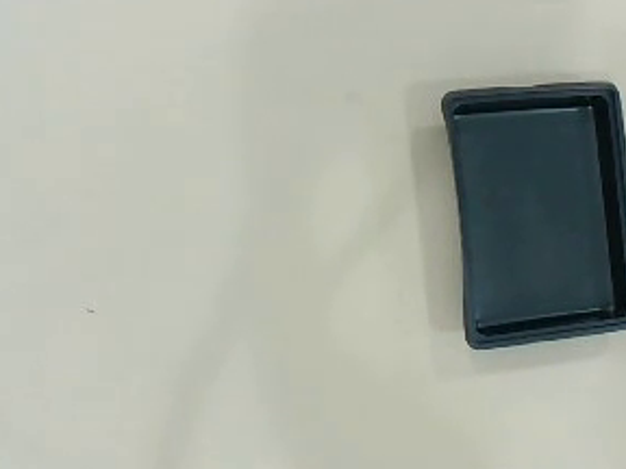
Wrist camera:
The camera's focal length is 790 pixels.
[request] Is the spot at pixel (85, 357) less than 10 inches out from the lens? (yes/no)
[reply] no
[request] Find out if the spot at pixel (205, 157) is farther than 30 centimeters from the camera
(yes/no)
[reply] yes
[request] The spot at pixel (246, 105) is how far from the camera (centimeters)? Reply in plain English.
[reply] In this image, the depth of the spot at pixel (246, 105) is roughly 58.9 centimeters.
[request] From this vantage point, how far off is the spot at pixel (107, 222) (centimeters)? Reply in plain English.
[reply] The spot at pixel (107, 222) sits 58.8 centimeters from the camera.
